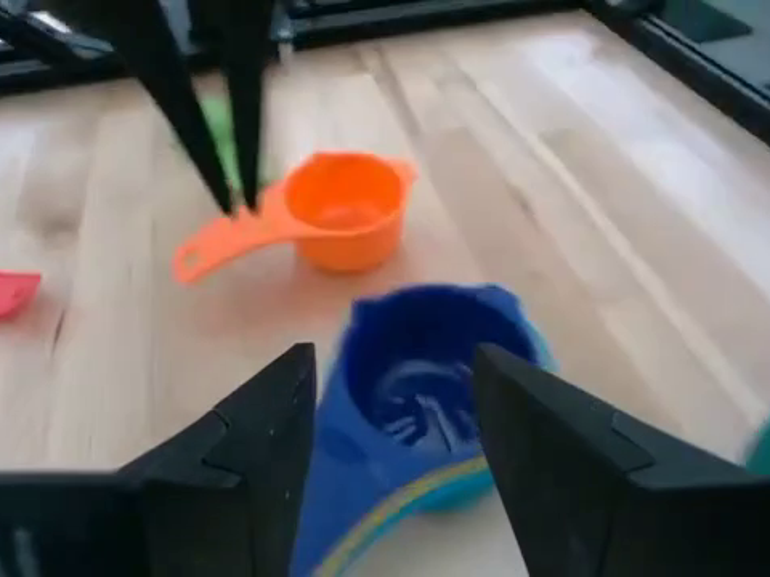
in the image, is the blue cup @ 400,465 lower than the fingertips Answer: Yes.
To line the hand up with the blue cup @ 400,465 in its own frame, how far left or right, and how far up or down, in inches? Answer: Go 0.3 inches to the right and 2.4 inches down.
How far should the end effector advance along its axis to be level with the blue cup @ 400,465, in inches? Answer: 1.8 inches more.
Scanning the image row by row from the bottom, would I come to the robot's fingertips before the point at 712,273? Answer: Yes.
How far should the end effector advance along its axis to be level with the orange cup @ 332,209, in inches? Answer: 8.8 inches more.
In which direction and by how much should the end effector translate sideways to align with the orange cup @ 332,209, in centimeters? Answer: Approximately 2.0 centimeters to the left.
